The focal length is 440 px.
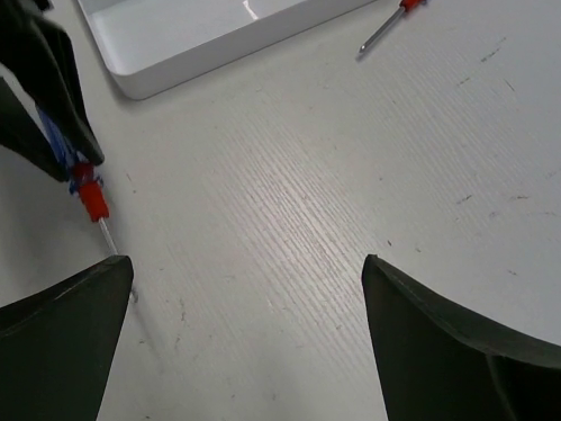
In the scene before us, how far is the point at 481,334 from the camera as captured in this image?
0.277 feet

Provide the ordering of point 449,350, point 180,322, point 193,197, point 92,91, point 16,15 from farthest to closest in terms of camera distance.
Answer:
point 92,91
point 193,197
point 180,322
point 16,15
point 449,350

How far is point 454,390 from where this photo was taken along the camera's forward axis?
81 millimetres

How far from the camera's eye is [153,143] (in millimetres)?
357

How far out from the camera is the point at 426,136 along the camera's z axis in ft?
1.178

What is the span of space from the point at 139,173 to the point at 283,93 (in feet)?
0.444

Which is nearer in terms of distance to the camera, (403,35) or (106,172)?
(106,172)

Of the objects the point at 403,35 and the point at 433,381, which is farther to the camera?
the point at 403,35

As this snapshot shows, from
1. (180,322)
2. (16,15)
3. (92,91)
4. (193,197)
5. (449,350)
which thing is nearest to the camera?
(449,350)

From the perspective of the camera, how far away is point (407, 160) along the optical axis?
353 mm

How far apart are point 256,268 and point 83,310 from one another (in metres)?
0.220

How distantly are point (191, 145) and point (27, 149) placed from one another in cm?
14.3

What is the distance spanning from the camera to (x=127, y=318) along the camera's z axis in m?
0.316

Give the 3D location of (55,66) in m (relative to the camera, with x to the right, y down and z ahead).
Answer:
(-0.109, -0.070, 0.210)

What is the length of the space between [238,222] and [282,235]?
35mm

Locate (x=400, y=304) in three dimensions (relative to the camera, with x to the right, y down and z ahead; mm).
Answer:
(30, 24, 112)

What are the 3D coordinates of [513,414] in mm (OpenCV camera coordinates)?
(33, 29, 62)

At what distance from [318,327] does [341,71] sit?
0.693 feet

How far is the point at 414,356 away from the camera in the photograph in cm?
10.2

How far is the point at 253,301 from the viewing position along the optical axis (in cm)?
32.1

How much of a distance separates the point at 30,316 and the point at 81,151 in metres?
0.178

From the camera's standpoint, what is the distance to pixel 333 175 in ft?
1.146

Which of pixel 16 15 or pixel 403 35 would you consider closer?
pixel 16 15
